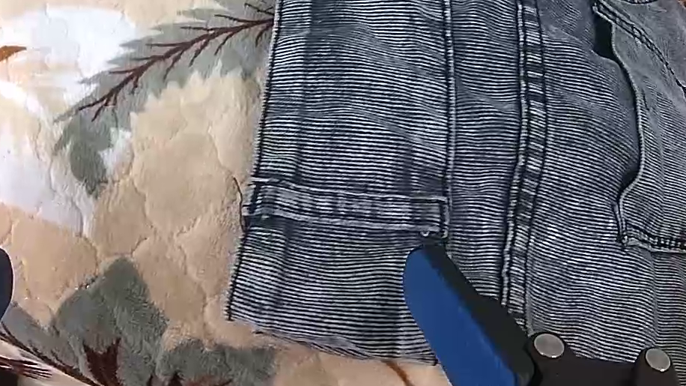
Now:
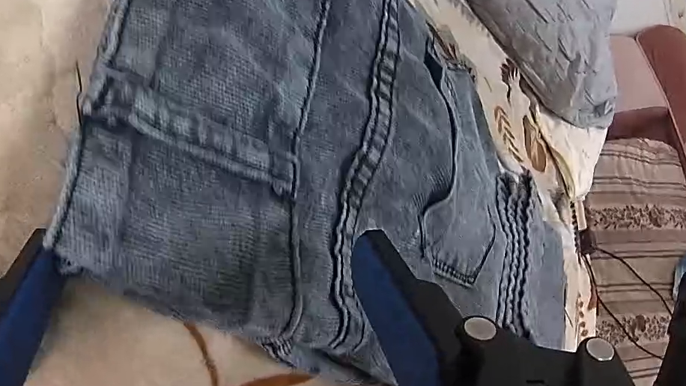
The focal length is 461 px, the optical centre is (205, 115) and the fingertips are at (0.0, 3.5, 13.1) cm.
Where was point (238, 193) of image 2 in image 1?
[386, 245]
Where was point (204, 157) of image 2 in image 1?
[346, 224]
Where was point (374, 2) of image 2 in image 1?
[500, 2]
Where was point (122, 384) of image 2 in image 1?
out of view
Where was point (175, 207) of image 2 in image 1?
[327, 271]
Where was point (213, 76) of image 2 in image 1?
[349, 149]
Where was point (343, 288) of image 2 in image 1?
[512, 308]
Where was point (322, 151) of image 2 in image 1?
[478, 177]
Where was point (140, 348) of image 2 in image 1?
[343, 385]
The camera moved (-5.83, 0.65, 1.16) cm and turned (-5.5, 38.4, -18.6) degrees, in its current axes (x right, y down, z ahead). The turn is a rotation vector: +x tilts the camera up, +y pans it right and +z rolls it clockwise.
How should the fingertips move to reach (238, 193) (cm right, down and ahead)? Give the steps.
Match in image 1: (386, 245)
Lens distortion: large, but it mostly cancels out here
With the camera's turn undone = (386, 245) rotated by (5.5, -38.4, 18.6) degrees = (26, 196)
Disparity in x = 26 - 238 = -212 px
Pixels from centre = 26 - 205 = -179 px
Depth = (focal length · move right - pixels from centre · move ahead) / disparity = (461 · (-5.83) - (-179) · 1.16) / (-212) = (-2687.63 - (-207.64)) / (-212) = -2479.99 / (-212) = 11.7 cm
Right of the camera = (x - centre x) · depth / focal length = (238 - 205) · 11.7 / 461 = 0.8 cm
Down from the camera = (y - centre y) · depth / focal length = (193 - 115) · 11.7 / 461 = 2.0 cm
Offset = (right, down, depth) - fingertips = (0.8, 2.0, 11.7) - (0.0, 3.5, 13.1) = (0.8, -1.5, -1.4) cm
Between the fingers? maybe
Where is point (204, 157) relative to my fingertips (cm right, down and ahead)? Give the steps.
Match in image 1: (346, 224)
Lens distortion: small
With the camera's turn undone = (346, 224) rotated by (5.5, -38.4, 18.6) degrees = (-7, 169)
Disparity in x = -7 - 204 = -211 px
Pixels from centre = -7 - 205 = -212 px
Depth = (focal length · move right - pixels from centre · move ahead) / disparity = (461 · (-5.83) - (-212) · 1.16) / (-211) = (-2687.63 - (-245.92)) / (-211) = -2441.71 / (-211) = 11.6 cm
Right of the camera = (x - centre x) · depth / focal length = (204 - 205) · 11.6 / 461 = 0.0 cm
Down from the camera = (y - centre y) · depth / focal length = (157 - 115) · 11.6 / 461 = 1.1 cm
Offset = (right, down, depth) - fingertips = (0.0, 1.1, 11.6) - (0.0, 3.5, 13.1) = (0.0, -2.4, -1.5) cm
Between the fingers? no
